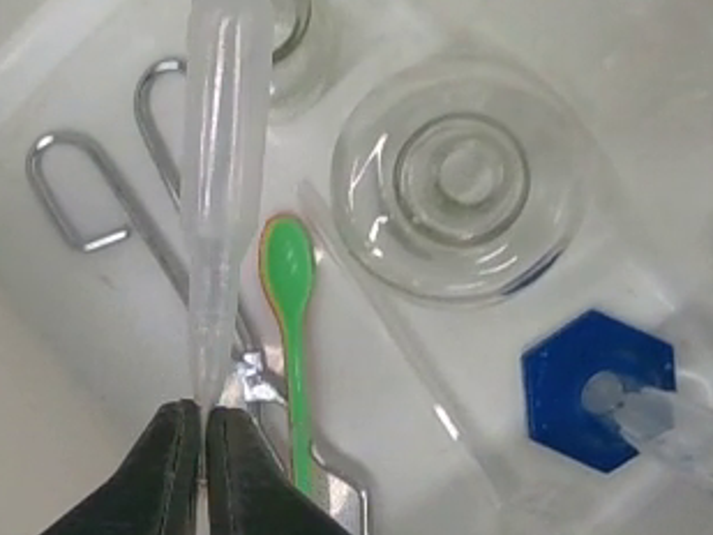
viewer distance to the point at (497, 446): 13.4 inches.
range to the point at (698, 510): 13.4 inches.
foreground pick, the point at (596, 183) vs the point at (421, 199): The point at (421, 199).
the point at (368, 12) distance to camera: 13.3 inches.
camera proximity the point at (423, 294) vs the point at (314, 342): The point at (423, 294).
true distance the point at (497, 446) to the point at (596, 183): 3.9 inches.
